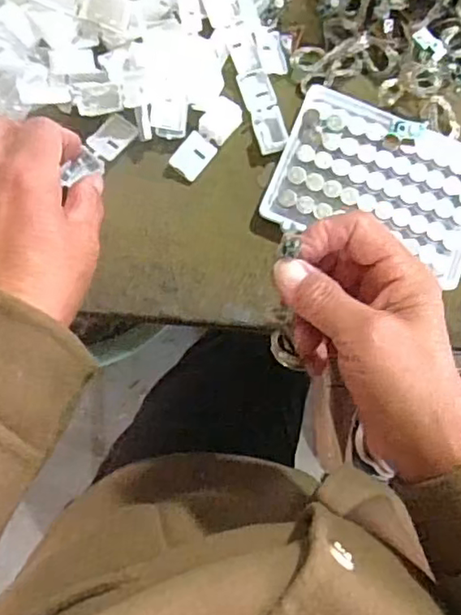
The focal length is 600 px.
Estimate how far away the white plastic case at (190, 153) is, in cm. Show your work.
Edge pixels: (206, 139), (179, 174)
Real size ~ 2.8 cm
Apparent size = sqrt((206 - 179)**2 + (174 - 139)**2) = 44 px
Depth = focal length * real size / apparent size = 600 * 2.8 / 44 = 38.2 cm
